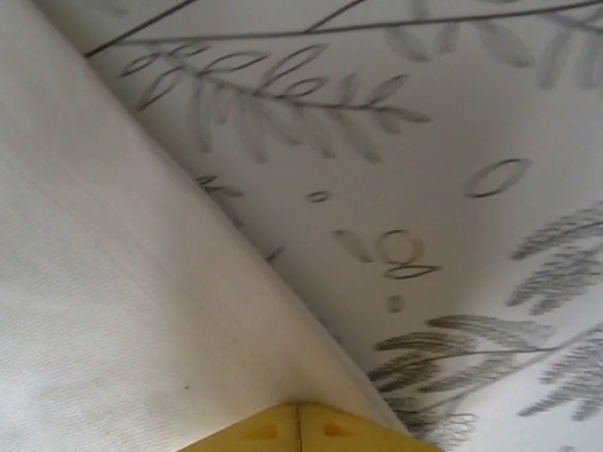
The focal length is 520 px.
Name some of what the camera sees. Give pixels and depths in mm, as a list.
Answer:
- cream t-shirt [22,310]: 93 mm

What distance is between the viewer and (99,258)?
86mm

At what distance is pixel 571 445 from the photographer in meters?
0.09

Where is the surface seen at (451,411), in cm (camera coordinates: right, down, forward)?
(2.5, 3.1, 8.8)

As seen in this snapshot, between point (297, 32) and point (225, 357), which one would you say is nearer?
point (297, 32)

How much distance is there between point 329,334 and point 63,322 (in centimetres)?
4.8

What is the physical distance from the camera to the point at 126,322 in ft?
0.30

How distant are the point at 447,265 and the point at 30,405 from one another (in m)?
0.09

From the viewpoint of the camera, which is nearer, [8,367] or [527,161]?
[527,161]

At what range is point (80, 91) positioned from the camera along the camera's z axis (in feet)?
0.24

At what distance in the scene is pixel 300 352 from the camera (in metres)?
0.09

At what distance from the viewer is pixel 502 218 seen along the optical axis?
2.81 inches

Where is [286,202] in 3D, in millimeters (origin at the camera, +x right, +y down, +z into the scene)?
(-2, -3, 76)

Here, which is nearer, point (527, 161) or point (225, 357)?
point (527, 161)

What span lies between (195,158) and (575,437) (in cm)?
7.6

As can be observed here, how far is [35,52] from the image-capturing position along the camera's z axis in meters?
0.07

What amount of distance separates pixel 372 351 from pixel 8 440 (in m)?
0.08

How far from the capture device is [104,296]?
0.09m
